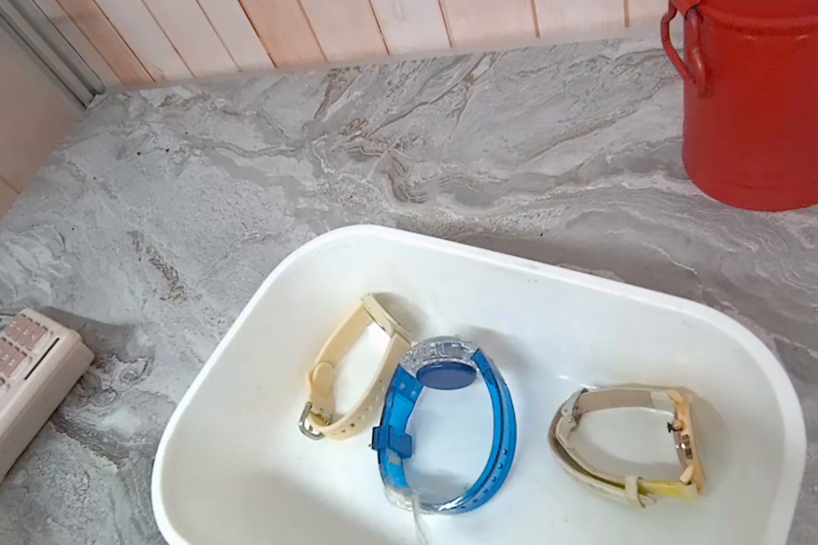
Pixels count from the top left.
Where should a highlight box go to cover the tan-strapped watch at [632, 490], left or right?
Right
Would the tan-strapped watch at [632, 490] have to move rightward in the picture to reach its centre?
No
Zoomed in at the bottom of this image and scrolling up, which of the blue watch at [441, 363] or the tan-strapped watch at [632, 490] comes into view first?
The tan-strapped watch
